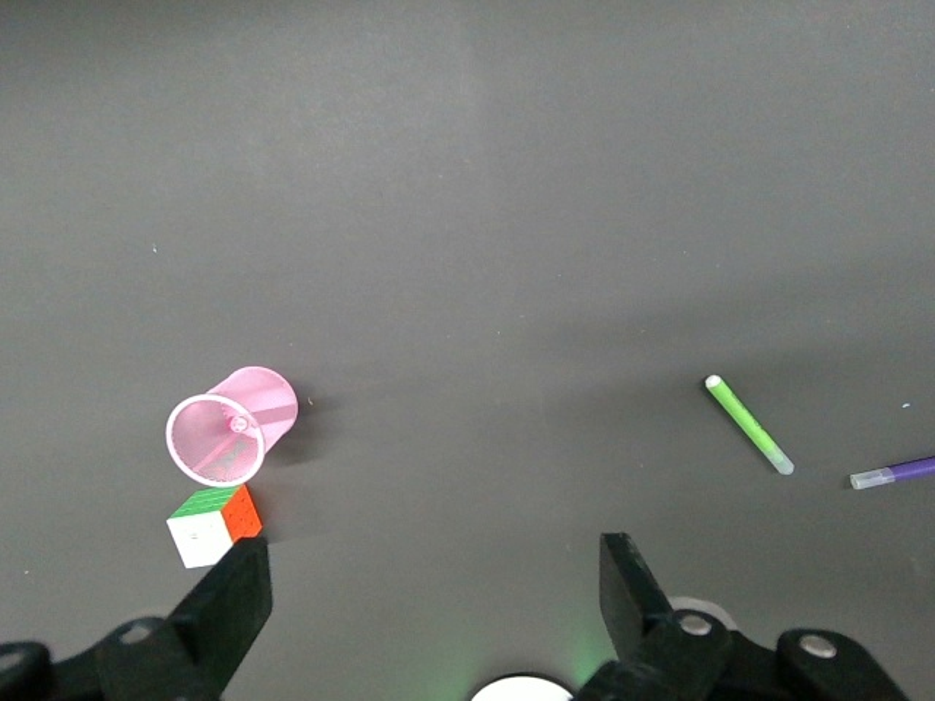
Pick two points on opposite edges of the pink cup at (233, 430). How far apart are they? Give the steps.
Physical size ≈ 12.5 cm
Edge pixels: (175, 463), (295, 395)
Size in the image = √((295 − 175)² + (463 − 395)²) = 138 px
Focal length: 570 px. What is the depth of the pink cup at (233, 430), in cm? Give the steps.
Depth = focal length × physical size ÷ size in the image = 570 × 12.5 ÷ 138 = 51.6 cm
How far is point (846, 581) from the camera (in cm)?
60.8
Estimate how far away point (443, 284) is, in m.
0.545
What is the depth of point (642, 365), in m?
0.556
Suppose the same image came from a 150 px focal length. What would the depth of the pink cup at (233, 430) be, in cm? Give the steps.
Depth = focal length × physical size ÷ size in the image = 150 × 12.5 ÷ 138 = 13.6 cm
